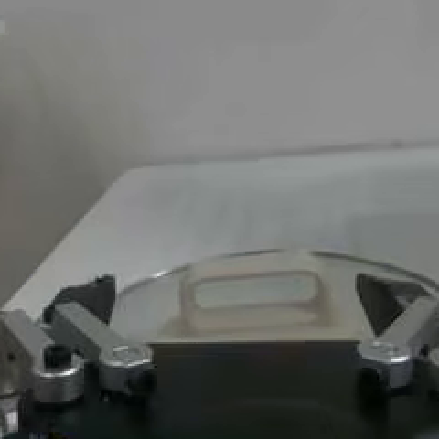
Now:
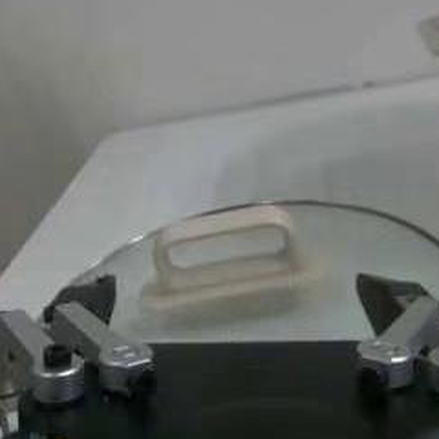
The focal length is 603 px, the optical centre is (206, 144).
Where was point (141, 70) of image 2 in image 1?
[169, 106]
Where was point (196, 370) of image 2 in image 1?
on the gripper
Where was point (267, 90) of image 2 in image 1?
[294, 139]
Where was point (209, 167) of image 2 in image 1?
[231, 210]
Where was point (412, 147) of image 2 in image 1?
out of view
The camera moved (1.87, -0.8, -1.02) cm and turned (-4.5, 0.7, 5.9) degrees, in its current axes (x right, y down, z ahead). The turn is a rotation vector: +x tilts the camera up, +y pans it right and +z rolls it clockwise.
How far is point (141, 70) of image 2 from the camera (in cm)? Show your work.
Match in image 1: (169, 106)
Lens distortion: small
Corrected for the turn = (169, 106) rotated by (4.5, -0.7, -5.9) degrees = (155, 63)
Disparity in x = 155 - 141 = 14 px
Pixels from centre = 155 - 206 = -51 px
Depth = (focal length * move right - pixels from centre * move ahead) / disparity = (603 * 1.87 - (-51) * (-1.02)) / 14 = (1127.61 - 52.02) / 14 = 1075.59 / 14 = 76.8 cm
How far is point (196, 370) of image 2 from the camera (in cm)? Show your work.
Match in image 1: it moves with the camera, so can't triangulate
Depth ~ 16.5 cm
